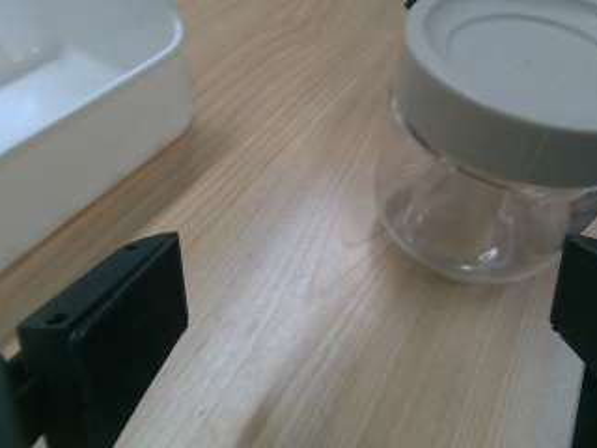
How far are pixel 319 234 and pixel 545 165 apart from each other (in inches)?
3.94

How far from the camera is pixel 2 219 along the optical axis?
152mm

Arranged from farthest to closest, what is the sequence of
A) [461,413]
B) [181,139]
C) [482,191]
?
[181,139]
[461,413]
[482,191]

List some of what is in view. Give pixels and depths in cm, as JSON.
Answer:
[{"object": "pale grey lid", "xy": [551, 71], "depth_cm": 11.1}]

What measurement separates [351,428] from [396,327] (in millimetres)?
40

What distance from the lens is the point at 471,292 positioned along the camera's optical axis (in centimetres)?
15.9

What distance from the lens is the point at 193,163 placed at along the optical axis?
0.682 feet

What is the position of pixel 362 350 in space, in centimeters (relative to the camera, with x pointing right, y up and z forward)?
(2.4, -4.6, 14.8)

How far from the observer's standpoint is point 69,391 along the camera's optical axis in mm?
62

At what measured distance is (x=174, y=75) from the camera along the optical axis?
0.180 m

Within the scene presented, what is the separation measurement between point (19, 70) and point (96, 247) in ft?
0.469

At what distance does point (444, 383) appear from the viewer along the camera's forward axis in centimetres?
13.9

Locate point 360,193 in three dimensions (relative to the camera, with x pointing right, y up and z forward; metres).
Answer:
(0.030, 0.015, 0.192)

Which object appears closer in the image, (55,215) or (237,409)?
(237,409)

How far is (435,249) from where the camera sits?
14.4cm

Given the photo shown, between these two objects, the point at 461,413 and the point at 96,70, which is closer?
the point at 461,413

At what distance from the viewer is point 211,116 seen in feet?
0.752

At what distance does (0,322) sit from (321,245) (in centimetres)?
12.5
